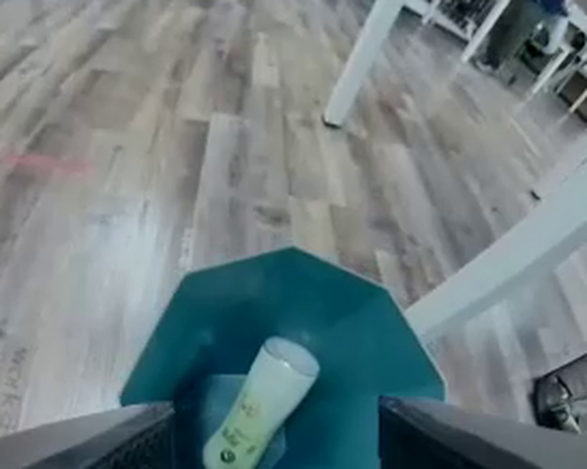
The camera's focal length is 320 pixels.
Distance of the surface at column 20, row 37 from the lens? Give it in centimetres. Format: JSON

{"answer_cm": 79.2}

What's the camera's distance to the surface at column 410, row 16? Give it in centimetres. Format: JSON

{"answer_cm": 318.0}

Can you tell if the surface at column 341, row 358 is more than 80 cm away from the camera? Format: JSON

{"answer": false}

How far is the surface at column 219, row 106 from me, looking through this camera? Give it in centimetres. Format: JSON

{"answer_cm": 87.6}

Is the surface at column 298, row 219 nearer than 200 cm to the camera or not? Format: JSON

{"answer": true}

